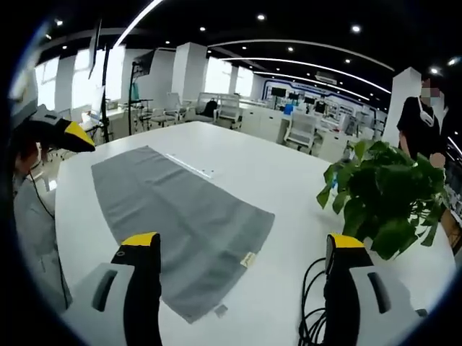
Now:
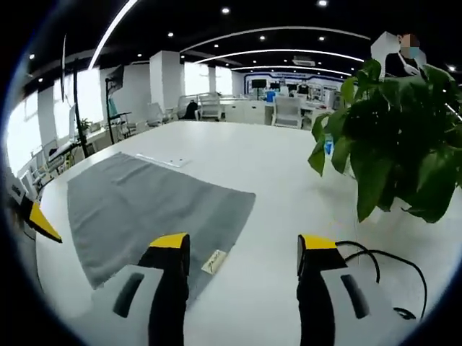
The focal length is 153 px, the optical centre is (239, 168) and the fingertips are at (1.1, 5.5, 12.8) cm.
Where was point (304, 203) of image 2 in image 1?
[309, 227]
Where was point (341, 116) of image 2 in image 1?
[349, 173]
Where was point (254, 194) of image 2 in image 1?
[274, 214]
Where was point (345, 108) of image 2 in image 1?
[353, 162]
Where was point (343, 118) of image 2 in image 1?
[350, 177]
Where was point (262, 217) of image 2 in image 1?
[278, 232]
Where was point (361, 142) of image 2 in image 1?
[356, 199]
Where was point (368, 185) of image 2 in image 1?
[351, 226]
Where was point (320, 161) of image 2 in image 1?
[325, 199]
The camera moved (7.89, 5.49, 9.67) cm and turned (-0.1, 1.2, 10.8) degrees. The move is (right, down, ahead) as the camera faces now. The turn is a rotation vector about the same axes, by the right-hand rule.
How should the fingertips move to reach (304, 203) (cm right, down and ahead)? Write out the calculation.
In image 1: (309, 227)
Lens distortion: too large to triangulate
Estimated depth: about 27.4 cm
Right of the camera: about 12.8 cm
Down from the camera: about 6.9 cm
From the fingertips = (right, down, depth) - fingertips = (12.8, 6.9, 27.4) - (1.1, 5.5, 12.8) = (11.7, 1.4, 14.6) cm
Between the fingers? no
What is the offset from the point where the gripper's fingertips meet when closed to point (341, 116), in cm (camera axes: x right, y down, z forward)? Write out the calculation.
In image 1: (349, 173)
Lens distortion: too large to triangulate
Estimated depth: about 21.4 cm
Right of the camera: about 18.0 cm
Down from the camera: about -9.1 cm
From the fingertips = (right, down, depth) - fingertips = (18.0, -9.1, 21.4) - (1.1, 5.5, 12.8) = (16.9, -14.6, 8.6) cm
Between the fingers? no
